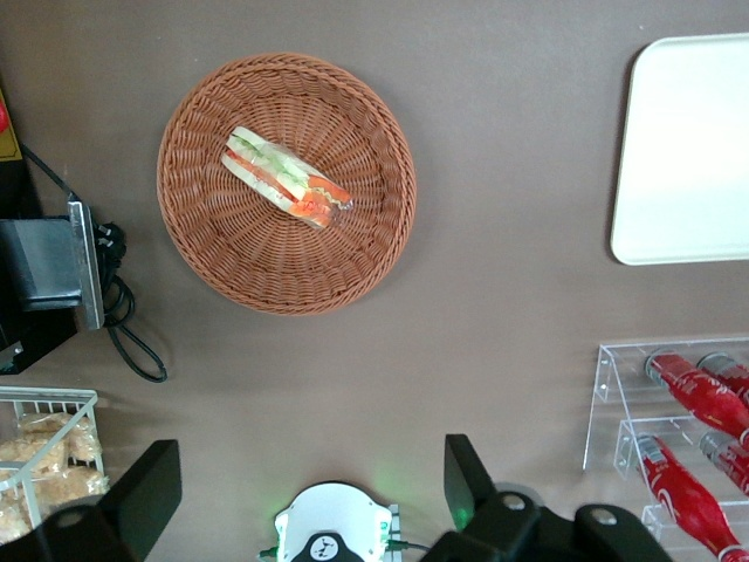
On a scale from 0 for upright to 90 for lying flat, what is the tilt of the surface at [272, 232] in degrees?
87
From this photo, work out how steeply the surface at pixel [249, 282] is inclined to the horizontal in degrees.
56
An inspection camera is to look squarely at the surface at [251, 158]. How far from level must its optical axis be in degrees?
40
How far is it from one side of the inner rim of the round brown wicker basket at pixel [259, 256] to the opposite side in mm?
275
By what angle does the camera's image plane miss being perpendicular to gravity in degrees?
19
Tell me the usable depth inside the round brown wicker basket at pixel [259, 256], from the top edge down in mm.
48
